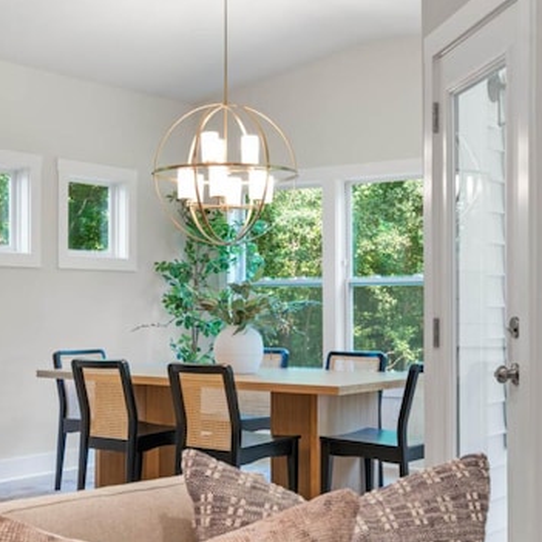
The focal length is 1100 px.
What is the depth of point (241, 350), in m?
5.793
